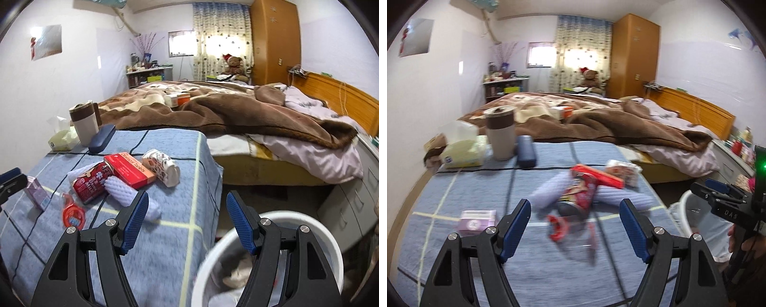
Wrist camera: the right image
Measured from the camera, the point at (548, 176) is 0.328 m away.
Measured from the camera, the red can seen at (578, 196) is 0.225 m away.
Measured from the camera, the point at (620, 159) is 0.418 m away.
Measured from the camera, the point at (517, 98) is 1.344 m away.
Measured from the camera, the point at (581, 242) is 0.204 m away.
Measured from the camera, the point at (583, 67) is 2.230 m away.
